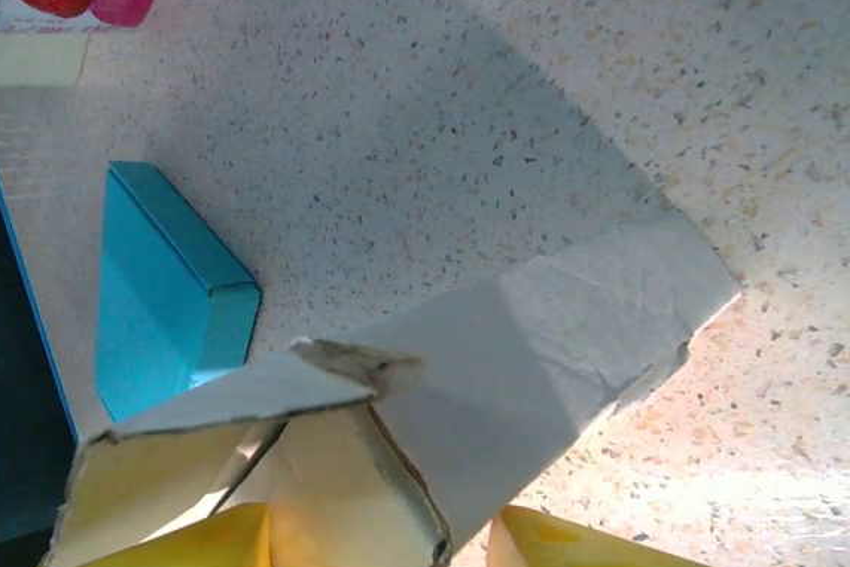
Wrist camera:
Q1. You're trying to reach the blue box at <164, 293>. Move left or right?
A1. Left.

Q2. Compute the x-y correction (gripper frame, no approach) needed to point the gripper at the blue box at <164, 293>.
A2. The gripper should go 12.2cm left and 6.0cm down.

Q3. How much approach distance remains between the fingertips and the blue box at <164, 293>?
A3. The blue box at <164, 293>: 23.4cm.

